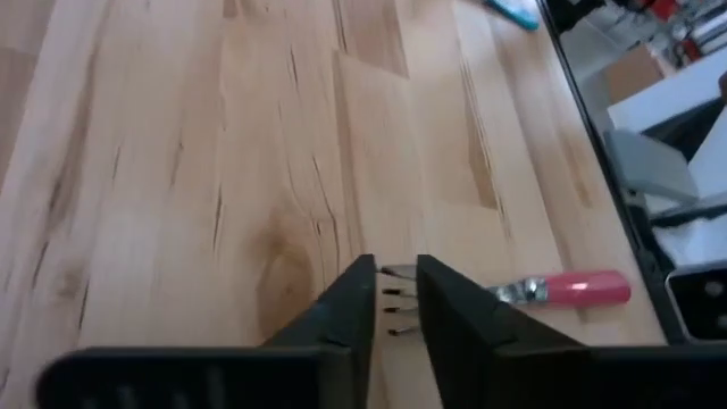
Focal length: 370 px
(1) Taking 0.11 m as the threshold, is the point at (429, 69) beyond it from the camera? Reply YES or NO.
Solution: YES
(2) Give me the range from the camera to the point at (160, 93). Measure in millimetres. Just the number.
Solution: 123
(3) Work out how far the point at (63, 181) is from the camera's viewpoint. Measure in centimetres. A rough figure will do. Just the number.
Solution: 10
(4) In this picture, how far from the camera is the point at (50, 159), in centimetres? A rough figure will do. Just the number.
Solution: 10
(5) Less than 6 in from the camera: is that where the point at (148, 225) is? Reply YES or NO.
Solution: YES
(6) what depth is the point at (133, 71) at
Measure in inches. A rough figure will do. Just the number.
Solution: 5
